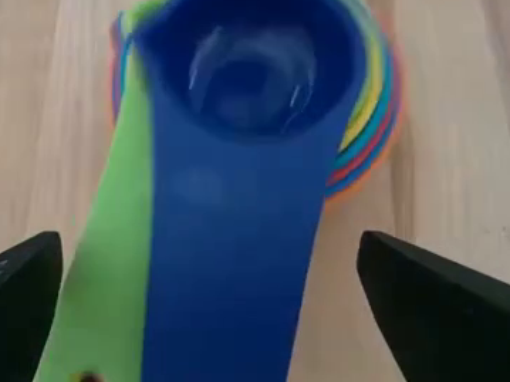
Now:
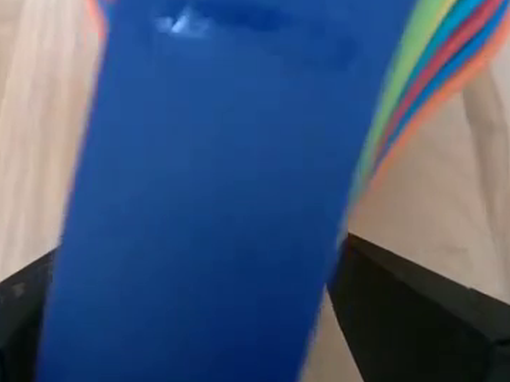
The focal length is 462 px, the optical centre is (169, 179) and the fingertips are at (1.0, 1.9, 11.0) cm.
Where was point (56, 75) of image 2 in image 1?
[80, 111]
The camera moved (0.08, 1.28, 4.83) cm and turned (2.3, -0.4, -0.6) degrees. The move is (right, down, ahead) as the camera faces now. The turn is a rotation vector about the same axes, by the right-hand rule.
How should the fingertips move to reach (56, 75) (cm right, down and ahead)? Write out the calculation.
Same point in image 1: (80, 111)
Lens distortion: small
With the camera's turn undone = (80, 111) rotated by (-2.3, 0.4, 0.6) degrees = (84, 129)
Parallax in y = 129 − 75 = 54 px
Pixels from centre = 129 − 179 = -50 px
Depth = (focal length × move down − pixels from centre × move ahead) / parallax = (462 × 1.28 − (-50) × 4.83) / 54 = (591.36 − (-241.5)) / 54 = 832.86 / 54 = 15.4 cm
Right of the camera = (x − centre x) × depth / focal length = (56 − 169) × 15.4 / 462 = -3.8 cm
Down from the camera = (y − centre y) × depth / focal length = (75 − 179) × 15.4 / 462 = -3.5 cm
From the fingertips = (right, down, depth) − fingertips = (-3.8, -3.5, 15.4) − (1.0, 1.9, 11.0) = (-4.8, -5.4, 4.4) cm
Would the fingertips close on that exact spot? no
